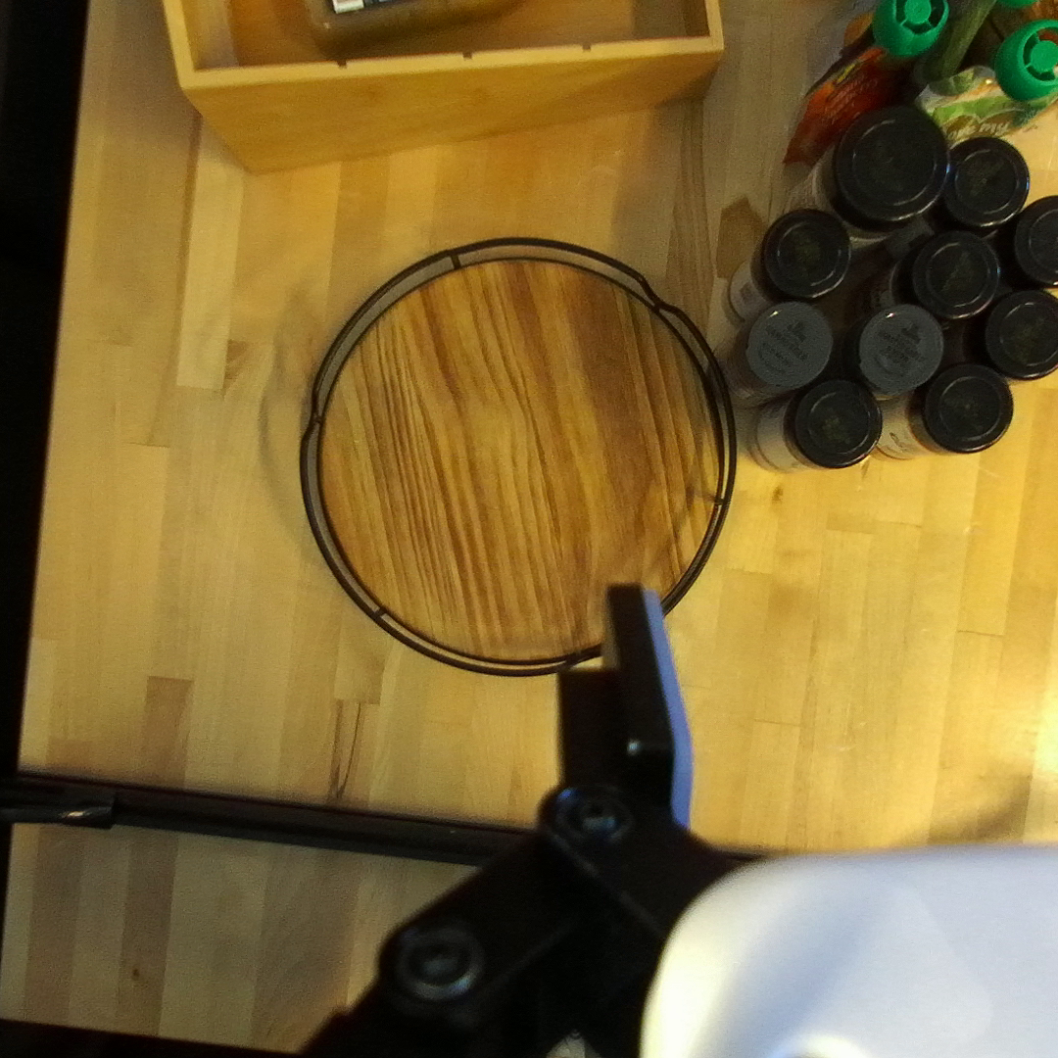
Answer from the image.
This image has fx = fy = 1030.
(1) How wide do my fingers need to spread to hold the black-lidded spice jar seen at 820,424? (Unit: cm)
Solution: Maybe 3.9 centimetres.
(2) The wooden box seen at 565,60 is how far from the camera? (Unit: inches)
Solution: Approximately 20.2 inches.
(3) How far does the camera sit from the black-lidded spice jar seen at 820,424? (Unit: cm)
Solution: The black-lidded spice jar seen at 820,424 sits about 50.0 centimetres away.
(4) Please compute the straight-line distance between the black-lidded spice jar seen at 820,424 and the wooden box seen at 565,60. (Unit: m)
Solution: roughly 0.222 metres
